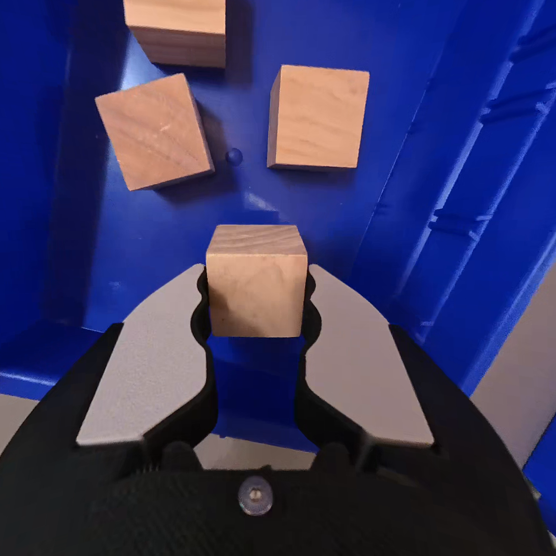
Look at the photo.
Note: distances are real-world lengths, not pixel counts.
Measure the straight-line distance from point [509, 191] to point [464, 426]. 92 millimeters.
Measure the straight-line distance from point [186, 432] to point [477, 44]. 201 millimeters.
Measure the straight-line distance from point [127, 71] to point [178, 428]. 174 millimeters.
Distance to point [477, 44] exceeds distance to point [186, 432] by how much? 83 millimeters.
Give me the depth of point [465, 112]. 146 millimeters.
